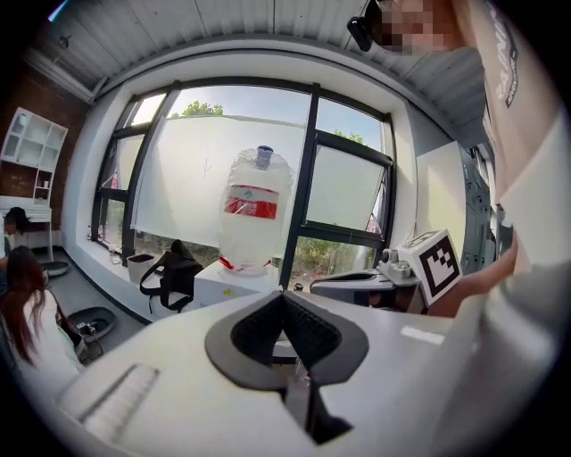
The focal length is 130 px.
- distance camera pixel (177, 222)
(Unit: centimetres) Just the number.
= 106.6
- Determine the distance from pixel (177, 222) to pixel (176, 228). (Unit: centimetres) Just the number.
= 6.0
- depth from camera for pixel (202, 259)
(Unit: centimetres) Just the number.
= 110.8
- Quick sanity check: pixel (294, 273) more than 69 centimetres out from the camera? (yes/no)
= yes
- Pixel (333, 270) — depth? (Unit: centimetres) Just the number.
= 120.8
- what's the real distance pixel (176, 179) to pixel (202, 259)
(Unit: centimetres) Just the number.
= 79.5
